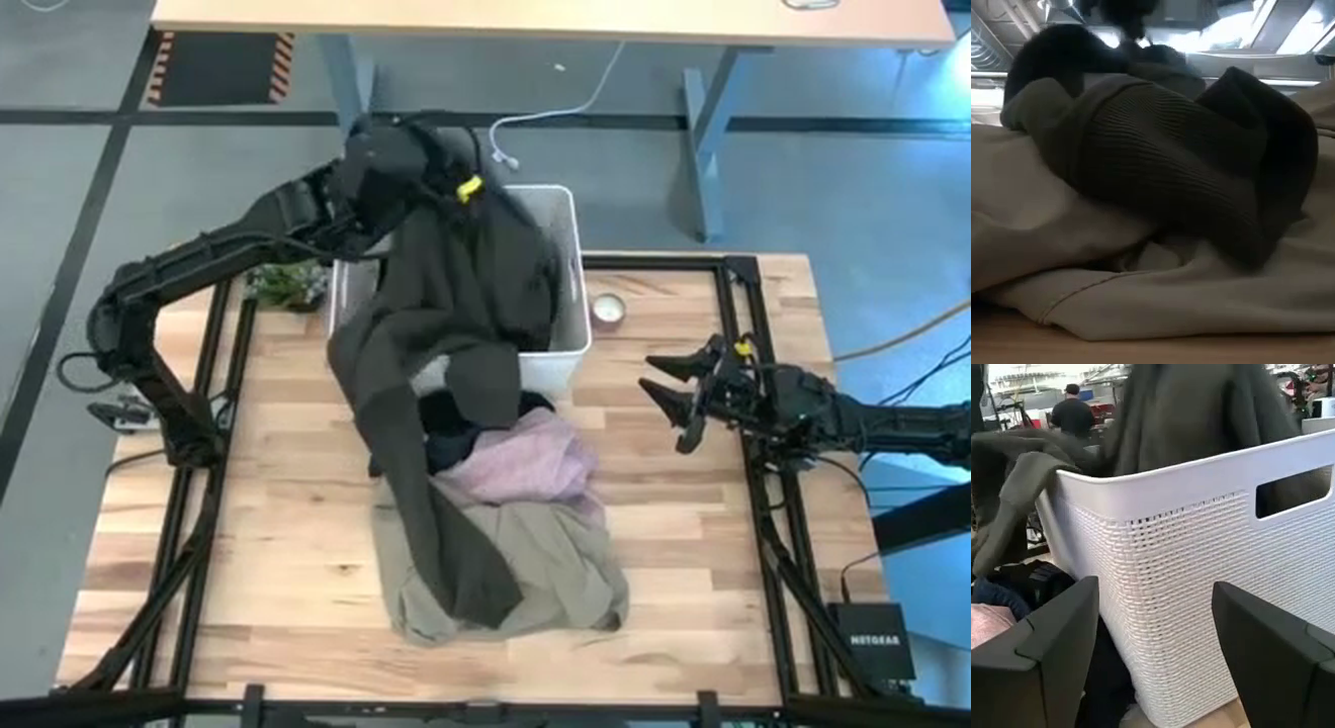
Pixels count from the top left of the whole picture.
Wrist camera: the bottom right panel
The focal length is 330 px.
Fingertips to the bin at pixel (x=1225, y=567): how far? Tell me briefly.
Around 0.116 meters, I'd say.

